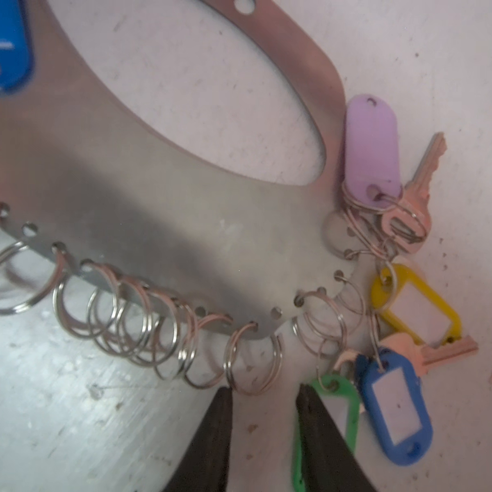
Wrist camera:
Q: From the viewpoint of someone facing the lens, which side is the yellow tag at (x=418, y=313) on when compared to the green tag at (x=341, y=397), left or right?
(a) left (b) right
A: a
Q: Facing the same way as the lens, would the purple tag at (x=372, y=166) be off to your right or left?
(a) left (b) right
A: b
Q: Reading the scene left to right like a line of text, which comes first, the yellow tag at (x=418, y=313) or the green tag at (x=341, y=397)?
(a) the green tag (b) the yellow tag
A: a
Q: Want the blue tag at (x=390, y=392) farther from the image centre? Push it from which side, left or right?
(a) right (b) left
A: b
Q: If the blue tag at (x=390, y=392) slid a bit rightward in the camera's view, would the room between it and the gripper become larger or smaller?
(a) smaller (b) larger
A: b
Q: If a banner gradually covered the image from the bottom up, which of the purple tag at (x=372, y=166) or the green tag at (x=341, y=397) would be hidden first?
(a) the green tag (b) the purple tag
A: a
